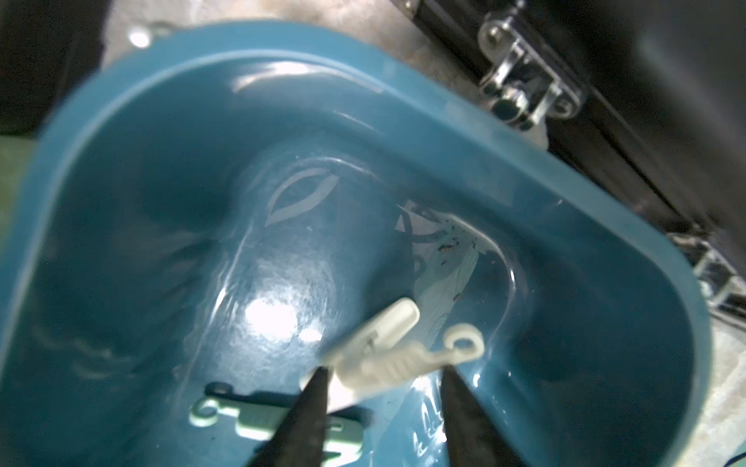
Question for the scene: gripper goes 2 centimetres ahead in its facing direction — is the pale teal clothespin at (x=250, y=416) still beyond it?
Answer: No.
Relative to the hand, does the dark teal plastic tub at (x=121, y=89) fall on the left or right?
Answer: Left.
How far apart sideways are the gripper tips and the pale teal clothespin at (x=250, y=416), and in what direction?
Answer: 6.1 centimetres to the left.
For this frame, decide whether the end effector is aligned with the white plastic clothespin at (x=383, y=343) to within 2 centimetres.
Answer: Yes.
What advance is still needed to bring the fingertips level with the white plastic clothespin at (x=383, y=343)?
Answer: 2.4 centimetres.
